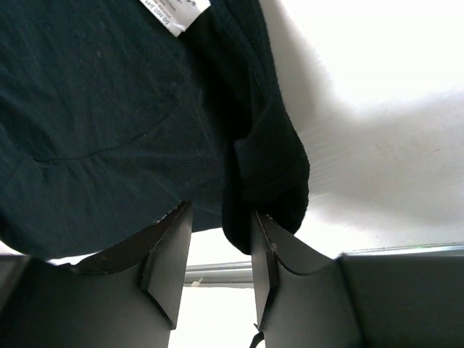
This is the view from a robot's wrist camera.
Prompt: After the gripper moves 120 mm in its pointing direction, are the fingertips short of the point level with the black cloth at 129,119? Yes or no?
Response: no

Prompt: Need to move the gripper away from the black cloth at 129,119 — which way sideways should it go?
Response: right

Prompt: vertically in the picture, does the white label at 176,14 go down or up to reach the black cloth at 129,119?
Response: down

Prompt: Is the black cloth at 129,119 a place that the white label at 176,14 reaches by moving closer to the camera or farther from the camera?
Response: farther

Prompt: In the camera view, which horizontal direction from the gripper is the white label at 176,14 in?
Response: left

